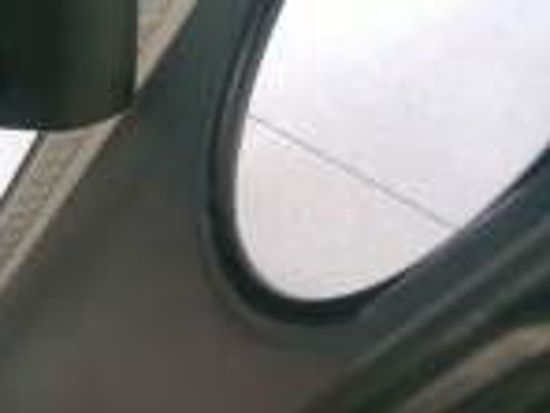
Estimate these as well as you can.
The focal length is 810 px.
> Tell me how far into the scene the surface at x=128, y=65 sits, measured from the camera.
Close to 0.100 m.
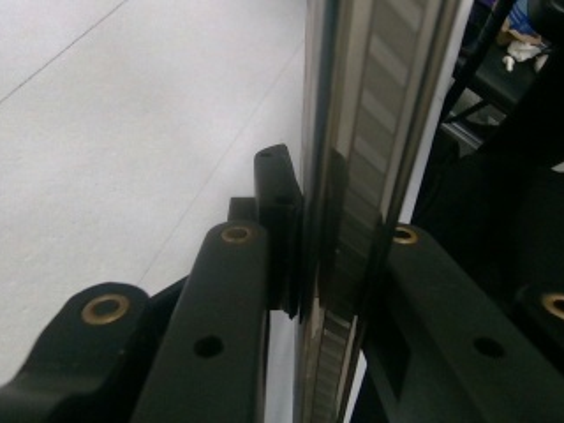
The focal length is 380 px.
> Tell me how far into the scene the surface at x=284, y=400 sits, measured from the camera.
Close to 0.159 m.
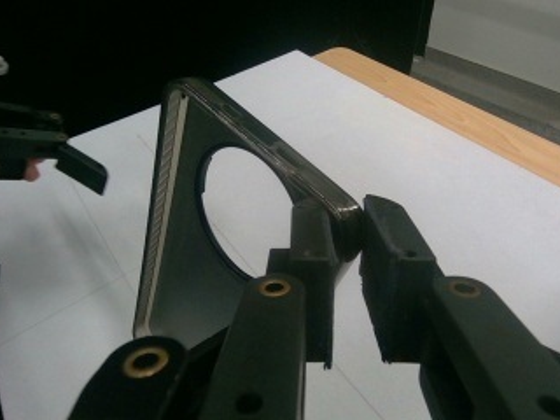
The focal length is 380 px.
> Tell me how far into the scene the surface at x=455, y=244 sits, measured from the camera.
Close to 0.336 m.
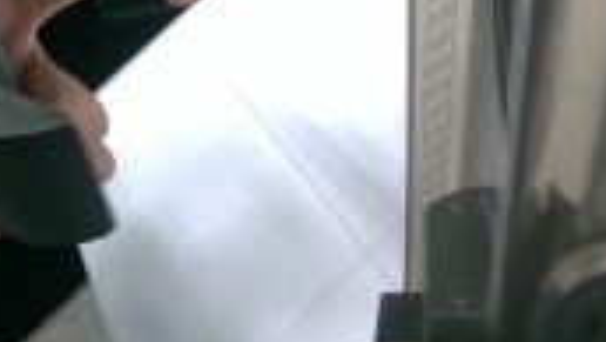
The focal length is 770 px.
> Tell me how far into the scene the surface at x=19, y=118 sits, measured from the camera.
Close to 0.118 m.
